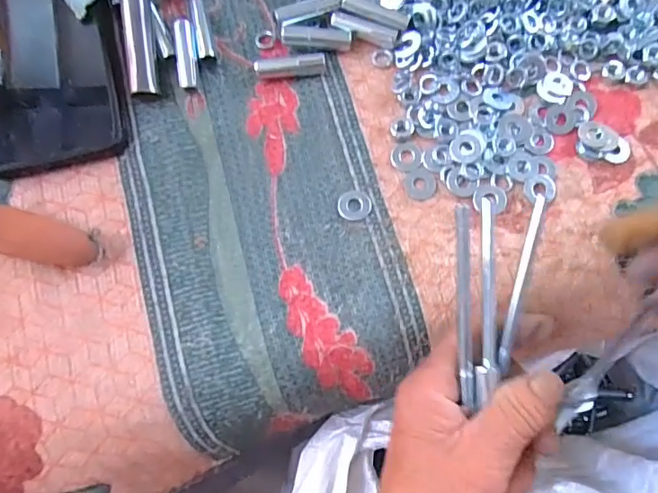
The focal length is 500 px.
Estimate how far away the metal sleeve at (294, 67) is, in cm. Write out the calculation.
Opposite edges: (254, 70), (326, 62)
Real size ≈ 4.4 cm
Apparent size = √((326 - 254)² + (70 - 62)²) = 72 px
Distance = focal length × real size / apparent size = 500 × 4.4 / 72 = 30.6 cm
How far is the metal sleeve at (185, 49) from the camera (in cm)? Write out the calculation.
Opposite edges: (183, 18), (189, 89)
Real size ≈ 4.3 cm
Apparent size = √((189 - 183)² + (89 - 18)²) = 71 px
Distance = focal length × real size / apparent size = 500 × 4.3 / 71 = 30.3 cm
